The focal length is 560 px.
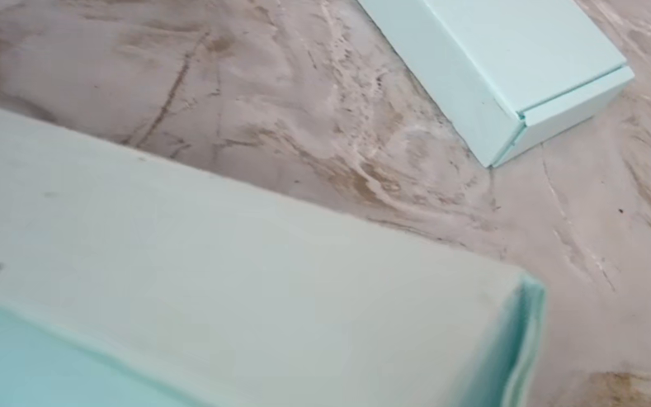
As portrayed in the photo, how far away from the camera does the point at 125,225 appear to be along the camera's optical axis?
4.84 inches

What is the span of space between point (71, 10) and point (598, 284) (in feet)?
0.989

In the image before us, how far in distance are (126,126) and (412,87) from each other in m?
0.150

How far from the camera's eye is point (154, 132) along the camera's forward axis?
0.291 m

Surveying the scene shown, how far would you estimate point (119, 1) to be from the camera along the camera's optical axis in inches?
12.99

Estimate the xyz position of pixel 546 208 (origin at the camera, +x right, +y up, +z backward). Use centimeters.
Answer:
(12.7, -0.3, -29.9)

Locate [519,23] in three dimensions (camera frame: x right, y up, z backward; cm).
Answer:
(11.2, 9.7, -30.8)

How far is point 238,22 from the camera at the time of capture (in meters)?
0.335

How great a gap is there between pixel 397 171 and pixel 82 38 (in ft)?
0.538

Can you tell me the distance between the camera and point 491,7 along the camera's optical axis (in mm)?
312

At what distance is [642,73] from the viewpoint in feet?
1.221

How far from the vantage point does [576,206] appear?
11.90 inches

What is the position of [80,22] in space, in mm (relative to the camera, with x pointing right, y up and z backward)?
(-115, 83, -319)

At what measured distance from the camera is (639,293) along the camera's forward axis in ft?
0.910

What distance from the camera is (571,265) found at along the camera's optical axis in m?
0.281

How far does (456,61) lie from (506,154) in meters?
0.054
